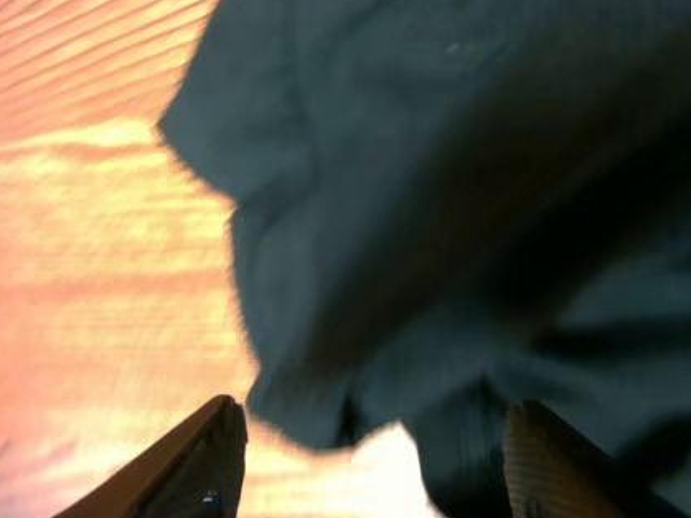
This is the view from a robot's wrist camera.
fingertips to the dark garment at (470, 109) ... 5 inches
